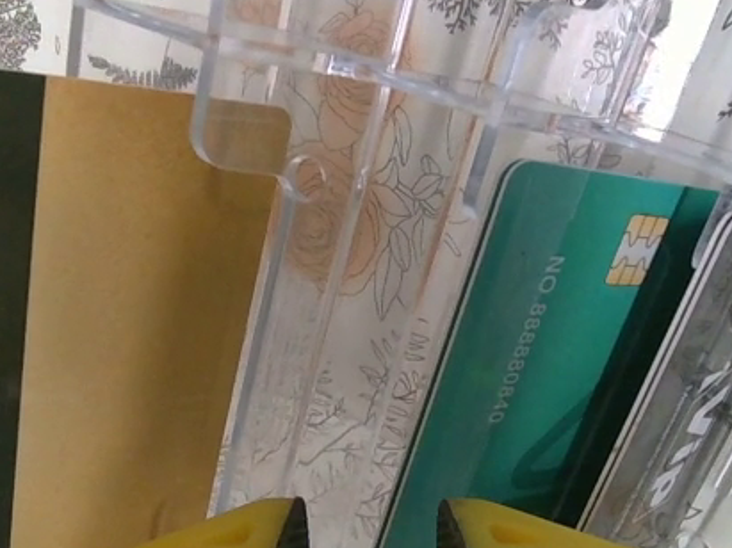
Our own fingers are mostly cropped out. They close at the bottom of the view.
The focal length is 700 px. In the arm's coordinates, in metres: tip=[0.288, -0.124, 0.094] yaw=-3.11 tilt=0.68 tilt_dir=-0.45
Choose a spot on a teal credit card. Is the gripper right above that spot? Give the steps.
Teal credit card: pixel (576, 239)
Going straight down, the gripper lands at: (414, 498)
Gap right in the picture ≈ 0.019 m
Gap up in the picture ≈ 0.038 m
Picture right, in the arm's axes = (cos(yaw), sin(yaw)) = (cos(-3.11), sin(-3.11)) = (-1.000, -0.032)
Picture up, in the arm's axes = (-sin(yaw), cos(yaw)) = (0.032, -1.000)
Move = gap right · picture right + gap up · picture up = 0.019 · (-1.000, -0.032) + 0.038 · (0.032, -1.000) = (-0.018, -0.039) m
Goal = tip + move = (0.288, -0.124) + (-0.018, -0.039) = (0.270, -0.163) m
Length of the move = √((-0.018)² + (-0.039)²) = 0.043 m
Lined up (within 0.02 m)? 0.043 ≥ 0.02, so no
